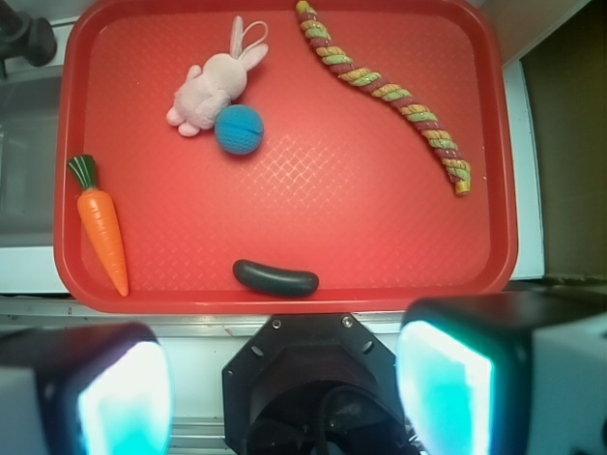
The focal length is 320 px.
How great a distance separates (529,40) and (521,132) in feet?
0.276

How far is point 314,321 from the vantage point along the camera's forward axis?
265mm

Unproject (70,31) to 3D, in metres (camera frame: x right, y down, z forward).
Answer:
(-0.233, -0.199, 0.286)

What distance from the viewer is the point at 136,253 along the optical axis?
27.1cm

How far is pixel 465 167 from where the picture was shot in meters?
0.283

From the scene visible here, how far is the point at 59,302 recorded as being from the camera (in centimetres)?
26.8

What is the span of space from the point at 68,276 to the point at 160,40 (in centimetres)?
23.2

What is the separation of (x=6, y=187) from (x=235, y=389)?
289 millimetres

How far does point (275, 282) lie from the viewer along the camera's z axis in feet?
0.853

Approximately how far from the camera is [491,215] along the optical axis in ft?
0.964

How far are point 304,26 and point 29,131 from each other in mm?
282

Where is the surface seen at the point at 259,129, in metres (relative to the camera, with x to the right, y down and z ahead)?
(-0.035, -0.078, 0.255)

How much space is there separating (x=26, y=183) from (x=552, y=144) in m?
0.497

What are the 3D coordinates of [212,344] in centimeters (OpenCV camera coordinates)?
(-7.9, 10.2, 27.2)

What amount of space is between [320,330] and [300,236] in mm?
82

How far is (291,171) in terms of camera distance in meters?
0.285

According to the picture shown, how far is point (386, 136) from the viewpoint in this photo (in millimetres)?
294

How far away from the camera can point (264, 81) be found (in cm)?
29.0
